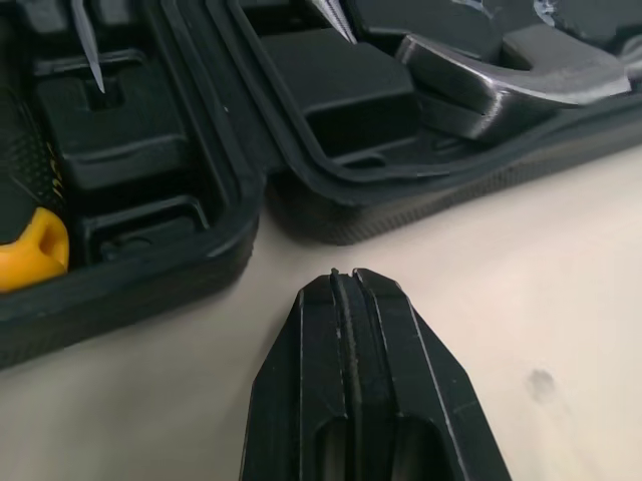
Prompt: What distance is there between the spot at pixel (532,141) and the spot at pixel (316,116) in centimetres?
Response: Approx. 5.6 cm

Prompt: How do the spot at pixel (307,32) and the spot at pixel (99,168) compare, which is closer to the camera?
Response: The spot at pixel (99,168)

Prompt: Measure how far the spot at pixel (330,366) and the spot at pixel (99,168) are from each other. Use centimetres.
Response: Approx. 7.0 cm

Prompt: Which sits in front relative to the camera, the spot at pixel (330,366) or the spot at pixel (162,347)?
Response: The spot at pixel (330,366)

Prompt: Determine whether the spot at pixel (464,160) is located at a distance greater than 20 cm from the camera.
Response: No

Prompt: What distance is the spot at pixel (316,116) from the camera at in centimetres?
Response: Approx. 10.1 cm

